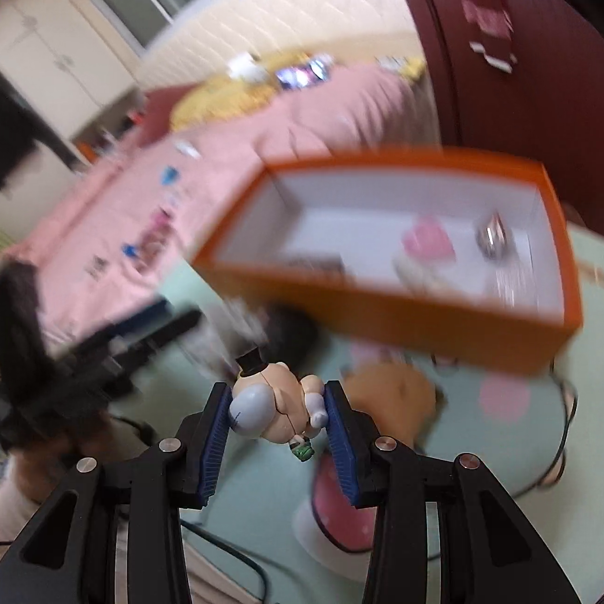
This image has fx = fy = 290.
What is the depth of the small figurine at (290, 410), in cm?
11.0
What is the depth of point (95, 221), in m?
0.900
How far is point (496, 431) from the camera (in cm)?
11.8
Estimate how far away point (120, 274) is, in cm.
52.2
